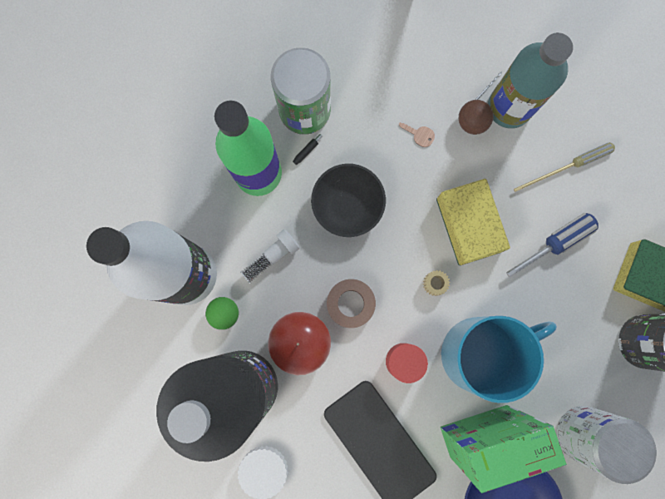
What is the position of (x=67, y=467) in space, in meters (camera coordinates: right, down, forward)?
(-0.318, 0.262, 0.812)

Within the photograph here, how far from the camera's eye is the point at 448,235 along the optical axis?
84.2cm

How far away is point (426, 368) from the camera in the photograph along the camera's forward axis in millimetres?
773

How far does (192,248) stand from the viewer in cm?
71.4

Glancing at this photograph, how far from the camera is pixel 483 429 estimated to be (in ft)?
2.381

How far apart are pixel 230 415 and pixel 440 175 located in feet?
1.422

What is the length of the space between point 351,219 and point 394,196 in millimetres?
62

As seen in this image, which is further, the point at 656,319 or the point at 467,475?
the point at 656,319

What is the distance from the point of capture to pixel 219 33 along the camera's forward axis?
87.4cm

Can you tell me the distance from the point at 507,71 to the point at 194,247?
1.324 ft

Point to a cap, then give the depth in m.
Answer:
[263, 472], 0.790 m

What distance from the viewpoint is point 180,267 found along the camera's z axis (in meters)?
0.650

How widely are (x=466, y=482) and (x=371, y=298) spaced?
248 mm

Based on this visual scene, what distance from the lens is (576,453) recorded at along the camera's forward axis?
0.752 m

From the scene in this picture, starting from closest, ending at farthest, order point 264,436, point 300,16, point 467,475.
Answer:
1. point 467,475
2. point 264,436
3. point 300,16

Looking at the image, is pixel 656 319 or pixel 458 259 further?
pixel 458 259

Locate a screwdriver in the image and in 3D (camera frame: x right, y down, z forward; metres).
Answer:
(563, 239), at (0.279, -0.012, 0.817)

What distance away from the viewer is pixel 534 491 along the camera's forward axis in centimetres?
80.4

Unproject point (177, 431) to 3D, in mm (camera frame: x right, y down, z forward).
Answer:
(-118, 138, 513)
